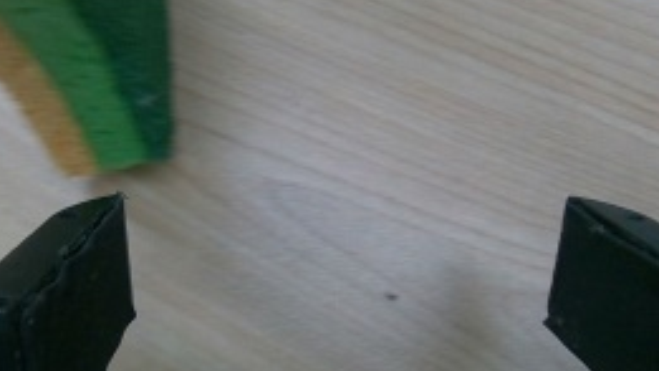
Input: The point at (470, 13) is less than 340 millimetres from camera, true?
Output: yes
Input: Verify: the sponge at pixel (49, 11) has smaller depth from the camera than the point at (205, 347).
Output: yes
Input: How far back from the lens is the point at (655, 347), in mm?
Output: 76
